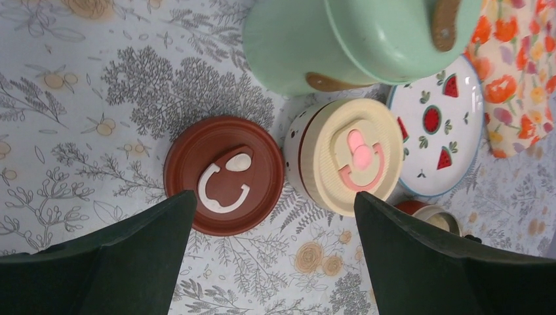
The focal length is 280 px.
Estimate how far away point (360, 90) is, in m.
0.342
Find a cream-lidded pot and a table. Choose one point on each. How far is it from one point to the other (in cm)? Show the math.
Cream-lidded pot: pixel (344, 157), depth ≈ 26.2 cm
Table: pixel (79, 98), depth ≈ 21.9 cm
Gap in the image plane ≈ 22.3 cm
Depth gap = 26.2 - 21.9 = 4.3 cm
Distance = √(gap in the image plane² + depth gap²) = √(22.3² + 4.3²) = 22.7 cm
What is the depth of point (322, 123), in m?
0.248
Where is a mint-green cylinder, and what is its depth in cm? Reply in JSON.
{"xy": [341, 46], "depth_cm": 15.8}
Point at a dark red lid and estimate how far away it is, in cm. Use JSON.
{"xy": [223, 172], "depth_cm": 25.8}
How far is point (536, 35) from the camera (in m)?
0.458
